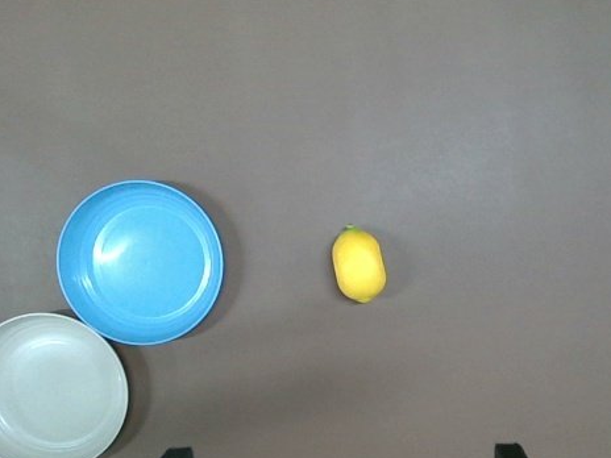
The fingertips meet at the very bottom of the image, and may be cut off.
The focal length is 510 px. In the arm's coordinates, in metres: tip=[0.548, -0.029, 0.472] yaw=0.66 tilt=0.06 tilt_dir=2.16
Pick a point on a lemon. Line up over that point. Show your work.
Lemon: pixel (357, 257)
Spot straight below the gripper: (365, 296)
Gap right in the image: about -0.008 m
Gap up in the image: about 0.045 m
Image right, in the arm's axes = (cos(yaw), sin(yaw)) = (cos(0.66), sin(0.66)) = (0.790, 0.613)
Image up, in the arm's axes = (-sin(yaw), cos(yaw)) = (-0.613, 0.790)
Move = gap right * image right + gap up * image up = -0.008 * (0.790, 0.613) + 0.045 * (-0.613, 0.790) = (-0.034, 0.031) m
Target = tip + move = (0.548, -0.029) + (-0.034, 0.031) = (0.514, 0.002) m
Length of the move = sqrt((-0.034)^2 + 0.031^2) = 0.046 m
Lined up already (within 0.02 m)? 0.046 >= 0.02, so no
